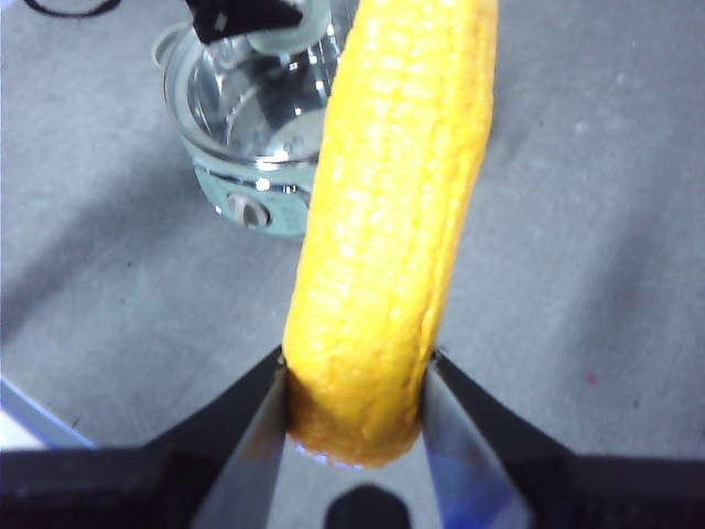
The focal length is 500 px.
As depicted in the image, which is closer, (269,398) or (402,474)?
(269,398)

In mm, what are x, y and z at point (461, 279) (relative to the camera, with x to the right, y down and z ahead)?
(94, 15, 467)

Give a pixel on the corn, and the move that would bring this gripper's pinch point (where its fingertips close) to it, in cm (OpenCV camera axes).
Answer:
(392, 208), offset (0.7, -3.8, -2.8)

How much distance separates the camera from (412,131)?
10.4 centimetres

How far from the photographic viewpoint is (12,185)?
22.94 inches

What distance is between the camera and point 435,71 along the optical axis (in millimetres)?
104

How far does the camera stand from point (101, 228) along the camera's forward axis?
54.0 cm

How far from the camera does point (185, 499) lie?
6.5 cm

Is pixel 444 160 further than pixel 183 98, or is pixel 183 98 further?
pixel 183 98

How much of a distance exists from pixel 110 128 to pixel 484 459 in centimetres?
64.5

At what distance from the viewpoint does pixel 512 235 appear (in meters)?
0.481

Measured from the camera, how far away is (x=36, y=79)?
26.10 inches

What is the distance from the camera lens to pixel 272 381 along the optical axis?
0.106 meters

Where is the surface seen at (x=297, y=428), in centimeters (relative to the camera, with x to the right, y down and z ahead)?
(-1.5, 3.9, 11.8)

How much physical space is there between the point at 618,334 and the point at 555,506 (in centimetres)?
41.3

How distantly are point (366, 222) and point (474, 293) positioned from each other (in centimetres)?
36.9

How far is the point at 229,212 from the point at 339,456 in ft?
1.138

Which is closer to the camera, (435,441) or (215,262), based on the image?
(435,441)
